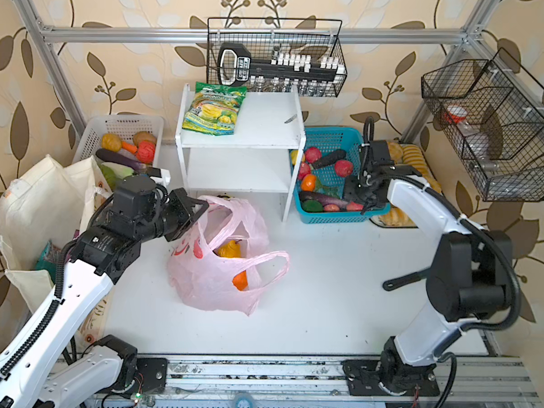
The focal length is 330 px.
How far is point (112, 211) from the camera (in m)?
0.537
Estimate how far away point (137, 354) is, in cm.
70.1
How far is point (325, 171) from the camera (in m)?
1.138
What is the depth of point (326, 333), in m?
0.818
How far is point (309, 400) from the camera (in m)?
0.724
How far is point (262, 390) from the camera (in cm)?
74.5
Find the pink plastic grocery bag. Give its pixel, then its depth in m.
(223, 261), 0.657 m
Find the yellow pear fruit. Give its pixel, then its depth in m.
(232, 249), 0.880 m
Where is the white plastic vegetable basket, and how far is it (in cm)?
(89, 144), 111.5 cm
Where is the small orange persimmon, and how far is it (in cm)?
(308, 182), 104.5 cm
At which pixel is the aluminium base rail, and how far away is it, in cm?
(196, 389), 73.9 cm
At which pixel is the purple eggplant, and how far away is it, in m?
(105, 155), 1.136 m
